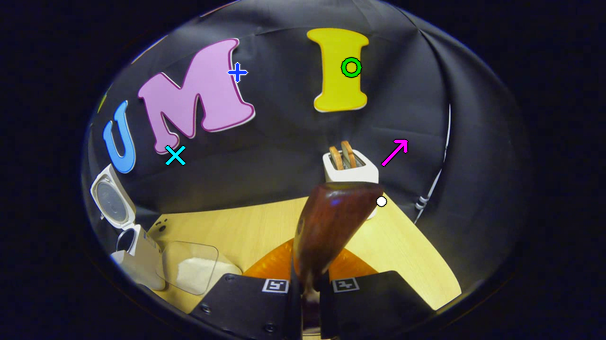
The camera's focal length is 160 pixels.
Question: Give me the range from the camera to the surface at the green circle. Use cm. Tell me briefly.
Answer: About 28.6 centimeters.

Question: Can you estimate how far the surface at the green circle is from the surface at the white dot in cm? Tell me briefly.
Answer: They're about 45.6 centimeters apart.

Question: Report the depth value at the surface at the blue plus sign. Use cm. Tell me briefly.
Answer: Its depth is about 25.9 centimeters.

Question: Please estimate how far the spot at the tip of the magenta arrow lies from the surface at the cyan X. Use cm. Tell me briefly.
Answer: Looks like 74.3 centimeters.

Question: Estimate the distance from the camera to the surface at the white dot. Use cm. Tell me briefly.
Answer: Roughly 43.7 centimeters from the viewpoint.

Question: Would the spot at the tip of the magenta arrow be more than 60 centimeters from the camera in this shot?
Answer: No

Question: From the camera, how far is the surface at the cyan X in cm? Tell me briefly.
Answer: Approximately 35.3 centimeters.

